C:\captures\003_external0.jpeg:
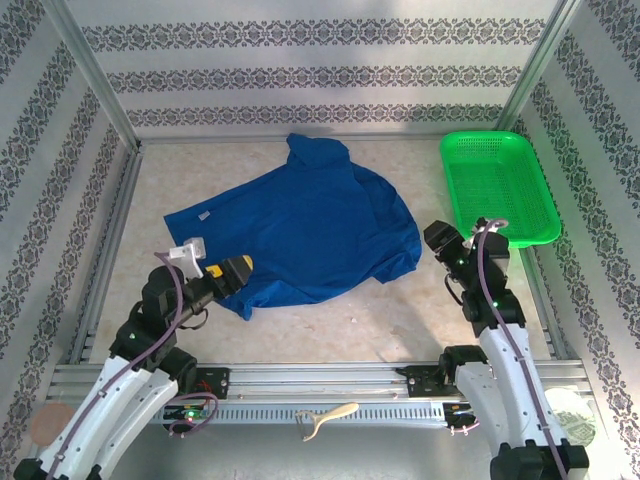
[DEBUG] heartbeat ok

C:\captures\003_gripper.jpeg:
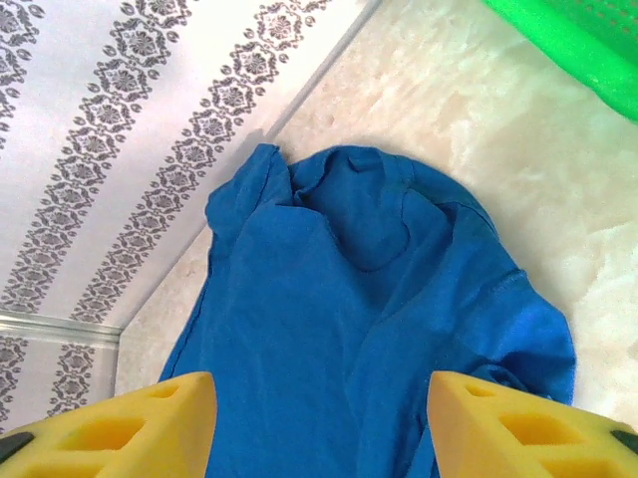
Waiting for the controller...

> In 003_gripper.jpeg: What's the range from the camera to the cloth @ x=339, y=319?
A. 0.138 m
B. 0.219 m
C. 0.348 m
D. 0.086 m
C
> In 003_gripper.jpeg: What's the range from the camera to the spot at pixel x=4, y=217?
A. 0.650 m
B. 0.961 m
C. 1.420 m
A
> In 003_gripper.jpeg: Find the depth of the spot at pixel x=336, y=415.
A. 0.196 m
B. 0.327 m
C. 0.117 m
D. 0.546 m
B
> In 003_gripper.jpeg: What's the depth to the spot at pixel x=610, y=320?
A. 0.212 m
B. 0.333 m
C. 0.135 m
A
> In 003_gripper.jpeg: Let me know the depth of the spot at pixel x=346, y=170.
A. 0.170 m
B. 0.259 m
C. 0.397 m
C
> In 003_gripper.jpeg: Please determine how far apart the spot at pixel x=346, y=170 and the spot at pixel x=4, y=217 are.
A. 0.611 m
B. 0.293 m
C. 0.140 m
A
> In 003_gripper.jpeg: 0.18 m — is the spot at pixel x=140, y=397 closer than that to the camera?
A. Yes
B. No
A
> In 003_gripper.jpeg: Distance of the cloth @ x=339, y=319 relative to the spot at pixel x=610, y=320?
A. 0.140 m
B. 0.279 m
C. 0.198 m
C
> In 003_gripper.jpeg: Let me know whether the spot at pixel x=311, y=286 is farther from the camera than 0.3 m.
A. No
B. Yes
B
